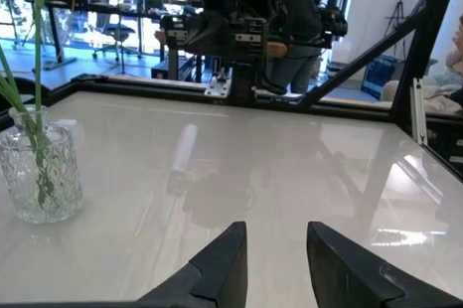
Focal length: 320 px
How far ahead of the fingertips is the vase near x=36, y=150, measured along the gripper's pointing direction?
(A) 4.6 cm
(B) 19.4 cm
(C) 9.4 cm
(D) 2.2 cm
B
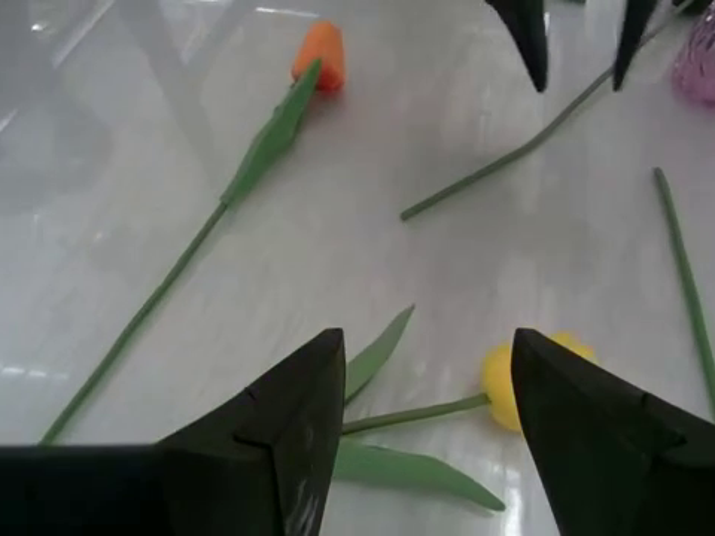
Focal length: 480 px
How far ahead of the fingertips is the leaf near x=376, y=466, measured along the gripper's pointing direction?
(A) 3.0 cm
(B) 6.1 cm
B
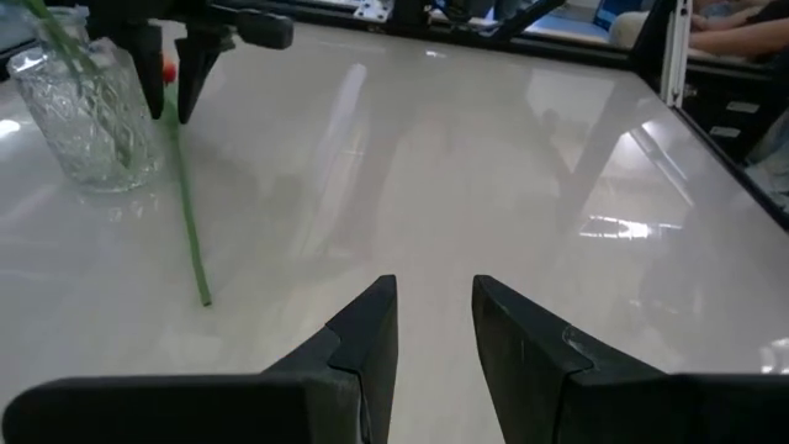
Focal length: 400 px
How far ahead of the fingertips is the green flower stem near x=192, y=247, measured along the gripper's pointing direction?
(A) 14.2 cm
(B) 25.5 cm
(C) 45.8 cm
A
